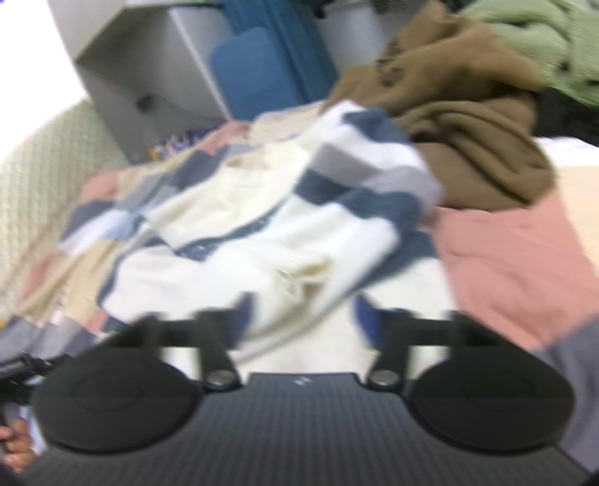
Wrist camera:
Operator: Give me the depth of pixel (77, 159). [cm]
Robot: 90.3
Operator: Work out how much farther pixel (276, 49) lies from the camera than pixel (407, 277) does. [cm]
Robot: 98.3
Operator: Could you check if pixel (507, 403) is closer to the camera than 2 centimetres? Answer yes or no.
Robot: no
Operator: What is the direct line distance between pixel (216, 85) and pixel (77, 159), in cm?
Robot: 84.9
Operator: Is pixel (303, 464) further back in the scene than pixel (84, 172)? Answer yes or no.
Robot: no
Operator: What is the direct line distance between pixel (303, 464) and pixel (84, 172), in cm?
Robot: 137.9
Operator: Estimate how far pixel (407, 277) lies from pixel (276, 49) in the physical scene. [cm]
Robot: 140.3
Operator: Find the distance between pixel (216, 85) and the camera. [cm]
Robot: 134.9
